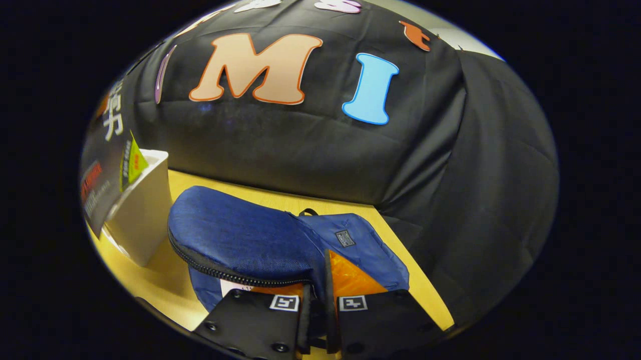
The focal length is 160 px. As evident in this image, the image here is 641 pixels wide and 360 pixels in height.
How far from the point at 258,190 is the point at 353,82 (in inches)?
20.68

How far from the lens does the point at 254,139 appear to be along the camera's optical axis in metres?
0.45

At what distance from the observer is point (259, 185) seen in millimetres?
537

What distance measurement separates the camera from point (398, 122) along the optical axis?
1.571 feet

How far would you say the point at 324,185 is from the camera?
0.57 meters

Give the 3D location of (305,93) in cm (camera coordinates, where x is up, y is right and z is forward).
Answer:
(30.6, -4.7, 40.2)

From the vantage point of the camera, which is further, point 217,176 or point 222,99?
point 217,176

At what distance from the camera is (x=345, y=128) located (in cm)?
47.3

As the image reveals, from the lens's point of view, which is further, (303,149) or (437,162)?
(437,162)

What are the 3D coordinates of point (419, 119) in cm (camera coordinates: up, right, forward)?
(27.9, 37.7, 48.0)

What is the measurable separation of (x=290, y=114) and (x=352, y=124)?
0.20 metres

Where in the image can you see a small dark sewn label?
[342,237]

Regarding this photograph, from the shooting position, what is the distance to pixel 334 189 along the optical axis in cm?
58.1

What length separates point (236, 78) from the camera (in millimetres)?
318

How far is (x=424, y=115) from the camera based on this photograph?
0.47 m

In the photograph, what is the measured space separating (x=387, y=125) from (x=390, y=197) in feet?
1.11

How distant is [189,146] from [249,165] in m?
0.26

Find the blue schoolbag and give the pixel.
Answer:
[240,240]

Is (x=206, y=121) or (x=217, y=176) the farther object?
(x=217, y=176)
